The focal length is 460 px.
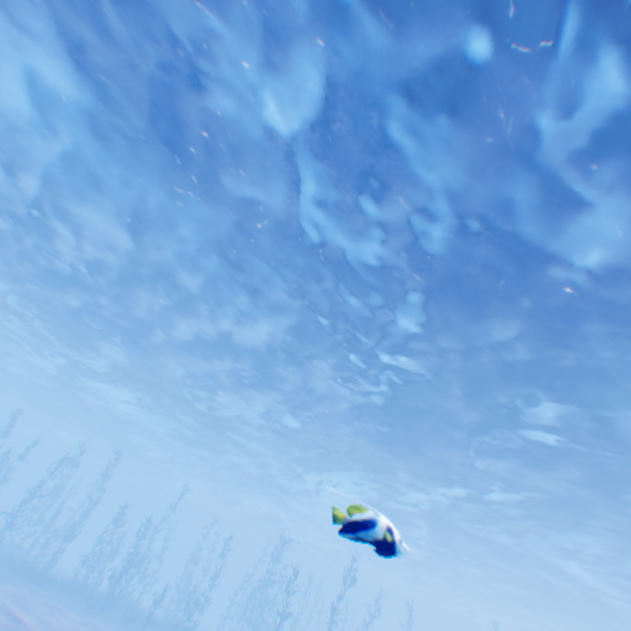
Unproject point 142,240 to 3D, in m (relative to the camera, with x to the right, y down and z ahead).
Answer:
(-6.33, -2.67, 17.42)

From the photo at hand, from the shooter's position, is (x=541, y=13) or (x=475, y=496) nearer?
(x=541, y=13)

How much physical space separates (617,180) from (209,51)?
8854 millimetres

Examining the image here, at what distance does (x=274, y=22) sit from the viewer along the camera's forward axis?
966 centimetres

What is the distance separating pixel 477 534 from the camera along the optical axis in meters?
30.0

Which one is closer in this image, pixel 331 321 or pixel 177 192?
pixel 177 192

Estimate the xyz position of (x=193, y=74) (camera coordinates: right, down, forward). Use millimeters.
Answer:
(-2792, -5441, 11260)

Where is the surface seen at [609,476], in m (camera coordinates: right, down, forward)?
(11.79, 6.50, 17.95)

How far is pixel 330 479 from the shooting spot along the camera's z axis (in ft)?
107

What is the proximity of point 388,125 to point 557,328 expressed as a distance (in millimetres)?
7311

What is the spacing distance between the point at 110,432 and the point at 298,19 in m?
48.7

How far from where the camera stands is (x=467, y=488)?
2431cm

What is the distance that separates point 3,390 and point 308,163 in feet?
181

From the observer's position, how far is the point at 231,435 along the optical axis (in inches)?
1302

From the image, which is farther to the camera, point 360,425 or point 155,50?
point 360,425

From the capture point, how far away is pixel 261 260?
15656 millimetres

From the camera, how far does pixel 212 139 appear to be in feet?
41.1

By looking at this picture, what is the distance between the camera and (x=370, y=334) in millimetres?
16587

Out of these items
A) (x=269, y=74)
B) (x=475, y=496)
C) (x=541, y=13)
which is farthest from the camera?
(x=475, y=496)

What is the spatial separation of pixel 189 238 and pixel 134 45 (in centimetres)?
610

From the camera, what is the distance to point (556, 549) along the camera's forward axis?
2660 cm

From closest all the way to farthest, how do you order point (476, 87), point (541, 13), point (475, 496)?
point (541, 13)
point (476, 87)
point (475, 496)

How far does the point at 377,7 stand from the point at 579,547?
2833 centimetres
